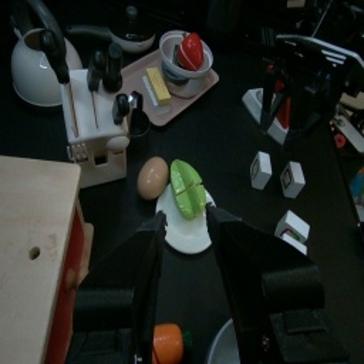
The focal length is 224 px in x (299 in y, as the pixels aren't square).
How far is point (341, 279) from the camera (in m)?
0.357
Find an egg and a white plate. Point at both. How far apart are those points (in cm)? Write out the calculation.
Egg: at (152, 176), depth ≈ 33.3 cm
White plate: at (187, 235), depth ≈ 33.3 cm
Offset across the image ≈ 8.3 cm
Depth offset = 33.3 − 33.3 = 0.0 cm
Distance = √(offset across the image² + depth offset²) = √(8.3² + 0.0²) = 8.3 cm
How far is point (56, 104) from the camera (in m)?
0.388
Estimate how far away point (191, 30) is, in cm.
60.4
